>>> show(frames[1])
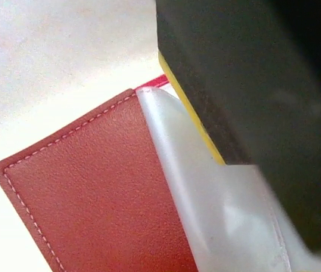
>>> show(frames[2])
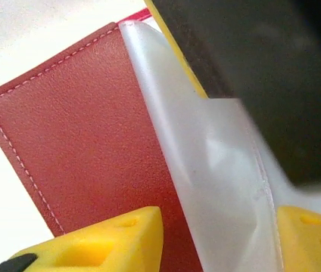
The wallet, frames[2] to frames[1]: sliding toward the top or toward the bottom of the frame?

toward the bottom

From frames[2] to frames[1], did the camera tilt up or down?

up

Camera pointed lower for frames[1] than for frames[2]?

no

